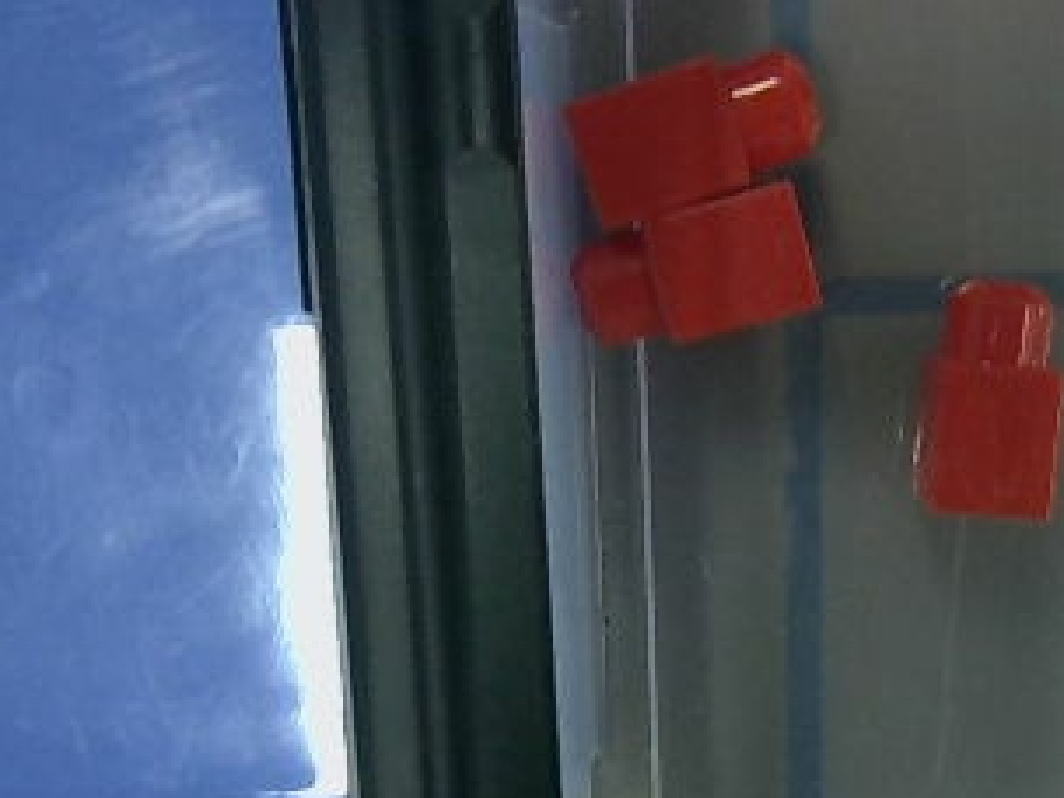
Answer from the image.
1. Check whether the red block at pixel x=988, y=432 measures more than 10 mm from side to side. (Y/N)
Y
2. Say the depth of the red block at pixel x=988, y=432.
39.4 cm or so.
